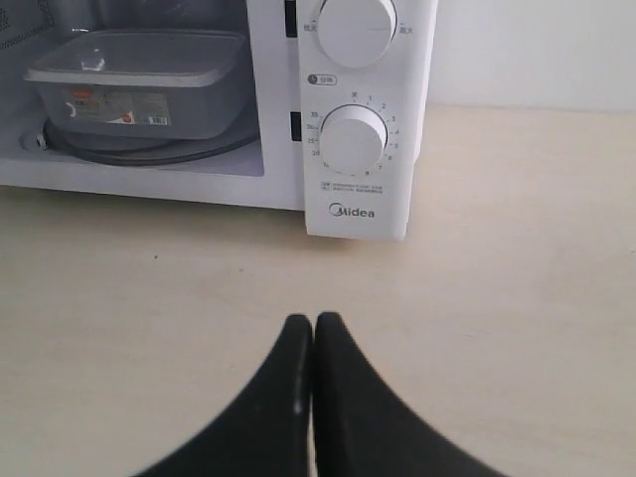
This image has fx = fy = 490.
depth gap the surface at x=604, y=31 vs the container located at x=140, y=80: 5 inches
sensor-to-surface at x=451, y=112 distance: 24 inches
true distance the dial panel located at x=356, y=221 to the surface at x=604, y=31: 15 inches
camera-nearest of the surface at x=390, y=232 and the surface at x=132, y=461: The surface at x=132, y=461
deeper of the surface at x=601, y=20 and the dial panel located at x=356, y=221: The surface at x=601, y=20
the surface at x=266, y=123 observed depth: 15 inches
